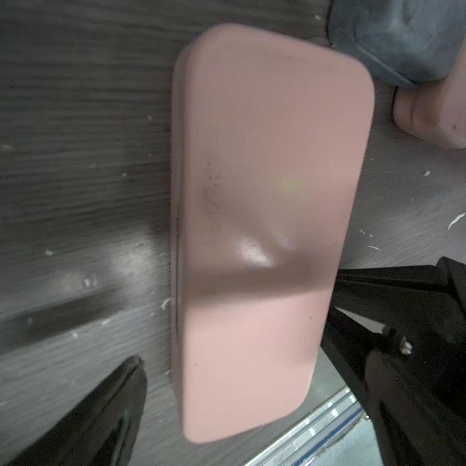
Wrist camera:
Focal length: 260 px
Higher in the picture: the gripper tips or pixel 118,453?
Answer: the gripper tips
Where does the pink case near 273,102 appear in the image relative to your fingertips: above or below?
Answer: above
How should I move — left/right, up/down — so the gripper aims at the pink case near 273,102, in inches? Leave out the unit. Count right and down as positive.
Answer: [0.2, -3.3]
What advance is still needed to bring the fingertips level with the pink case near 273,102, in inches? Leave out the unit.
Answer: 0.9
